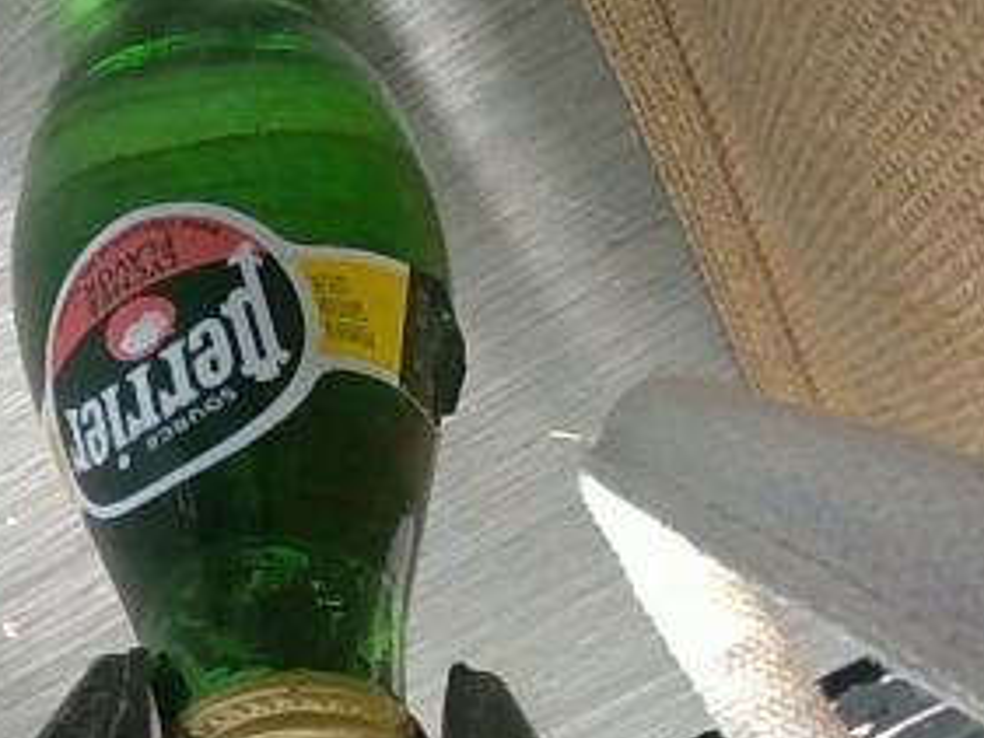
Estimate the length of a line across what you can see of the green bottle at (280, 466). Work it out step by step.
True size ≈ 4.3 cm
Opposite edges: (81, 506), (434, 436)
Apparent size = sqrt((434 - 81)^2 + (506 - 436)^2) = 360 px
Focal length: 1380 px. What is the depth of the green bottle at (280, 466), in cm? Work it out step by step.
Depth = focal length * true size / apparent size = 1380 * 4.3 / 360 = 16.5 cm
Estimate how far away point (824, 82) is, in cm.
17.1
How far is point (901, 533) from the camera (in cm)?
10.0
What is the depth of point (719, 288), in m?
0.307
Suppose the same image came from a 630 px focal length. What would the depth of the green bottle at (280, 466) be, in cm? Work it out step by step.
Depth = focal length * true size / apparent size = 630 * 4.3 / 360 = 7.5 cm
